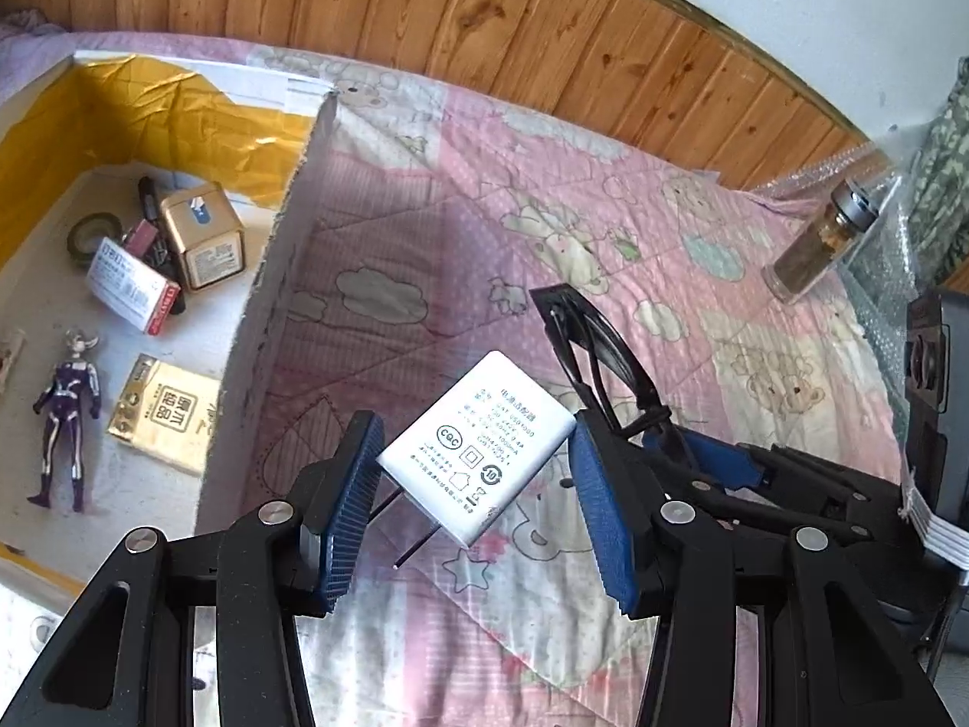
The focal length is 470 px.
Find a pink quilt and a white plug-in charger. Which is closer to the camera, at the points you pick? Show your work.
Pink quilt: at (489, 661), depth ≈ 20.1 cm
White plug-in charger: at (477, 447), depth ≈ 10.5 cm
Compare the depths: 10.5 < 20.1
Closer: white plug-in charger
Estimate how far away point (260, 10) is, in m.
0.457
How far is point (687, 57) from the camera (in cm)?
52.7
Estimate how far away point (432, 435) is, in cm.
10.6
